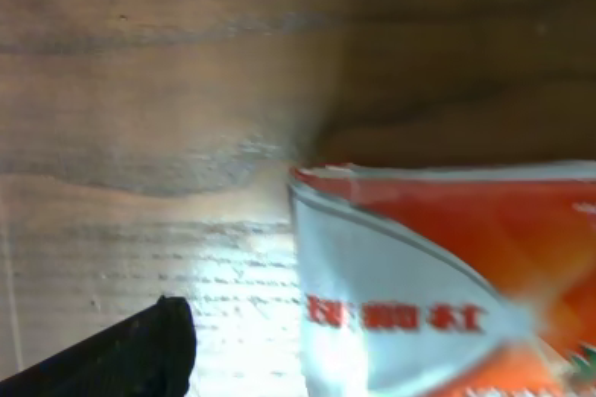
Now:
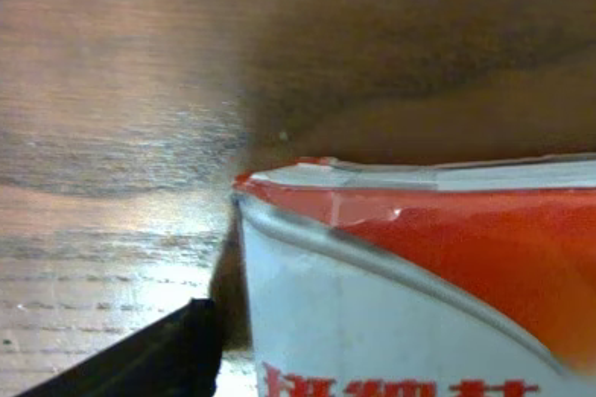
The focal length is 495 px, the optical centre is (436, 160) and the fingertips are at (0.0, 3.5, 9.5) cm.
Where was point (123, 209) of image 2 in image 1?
[180, 204]
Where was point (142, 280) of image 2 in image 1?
[191, 257]
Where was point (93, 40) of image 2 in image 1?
[163, 85]
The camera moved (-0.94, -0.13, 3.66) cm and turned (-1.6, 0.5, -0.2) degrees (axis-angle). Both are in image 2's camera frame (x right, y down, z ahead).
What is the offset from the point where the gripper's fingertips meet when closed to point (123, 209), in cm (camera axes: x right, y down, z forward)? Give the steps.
Same point in image 1: (180, 204)
Lens distortion: small
With the camera's turn undone = (180, 204) rotated by (1.6, -0.5, 0.2) degrees = (175, 189)
Parallax in x = 175 - 123 = 52 px
Pixels from centre = 175 - 436 = -261 px
Depth = (focal length * move right - pixels from centre * move ahead) / parallax = (495 * (-0.94) - (-261) * 3.66) / 52 = (-465.3 - (-955.26)) / 52 = 489.96 / 52 = 9.4 cm
Right of the camera = (x - centre x) * depth / focal length = (123 - 436) * 9.4 / 495 = -5.9 cm
Down from the camera = (y - centre y) * depth / focal length = (209 - 160) * 9.4 / 495 = 0.9 cm
From the fingertips = (right, down, depth) - fingertips = (-5.9, 0.9, 9.4) - (0.0, 3.5, 9.5) = (-5.9, -2.6, -0.1) cm
Would the fingertips close on that exact spot? no
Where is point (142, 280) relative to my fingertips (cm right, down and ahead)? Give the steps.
Same point in image 1: (191, 257)
Lens distortion: small
With the camera's turn undone = (191, 257) rotated by (1.6, -0.5, 0.2) degrees = (187, 242)
Parallax in x = 187 - 142 = 45 px
Pixels from centre = 187 - 436 = -249 px
Depth = (focal length * move right - pixels from centre * move ahead) / parallax = (495 * (-0.94) - (-249) * 3.66) / 45 = (-465.3 - (-911.34)) / 45 = 446.04 / 45 = 9.9 cm
Right of the camera = (x - centre x) * depth / focal length = (142 - 436) * 9.9 / 495 = -5.9 cm
Down from the camera = (y - centre y) * depth / focal length = (280 - 160) * 9.9 / 495 = 2.4 cm
From the fingertips = (right, down, depth) - fingertips = (-5.9, 2.4, 9.9) - (0.0, 3.5, 9.5) = (-5.9, -1.1, 0.4) cm
Would the fingertips close on that exact spot? no
